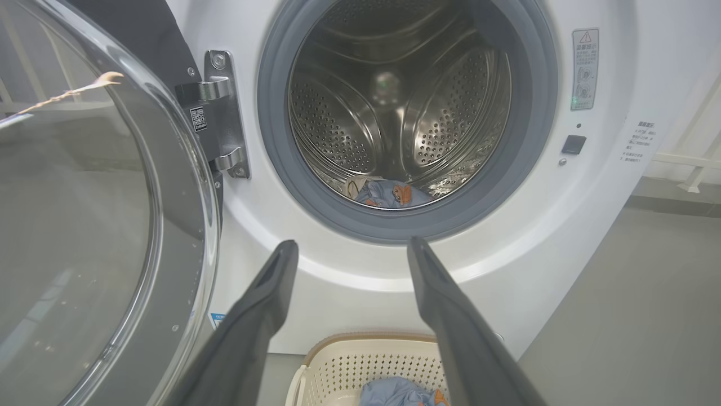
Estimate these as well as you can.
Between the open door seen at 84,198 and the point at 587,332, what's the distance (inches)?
Approximately 35.3 inches
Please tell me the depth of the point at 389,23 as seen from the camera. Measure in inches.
Approximately 20.0 inches
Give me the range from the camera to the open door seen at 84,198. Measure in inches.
Approximately 7.3 inches
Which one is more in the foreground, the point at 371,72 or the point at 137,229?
The point at 137,229
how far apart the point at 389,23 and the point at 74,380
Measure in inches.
Approximately 24.3 inches
